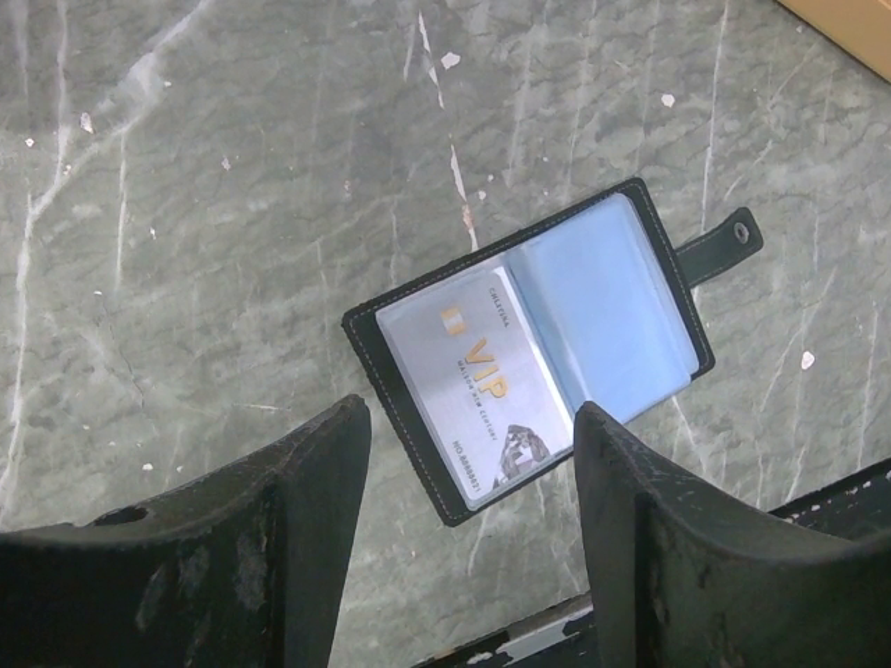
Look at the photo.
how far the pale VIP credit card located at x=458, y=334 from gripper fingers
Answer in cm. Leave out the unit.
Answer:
11.1
